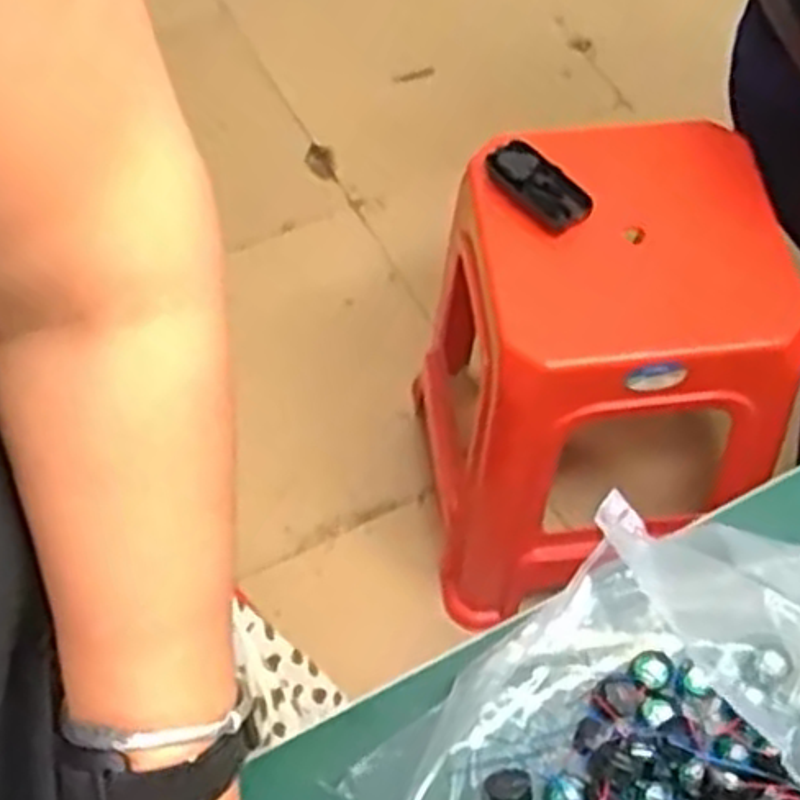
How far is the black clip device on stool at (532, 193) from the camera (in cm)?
97.5
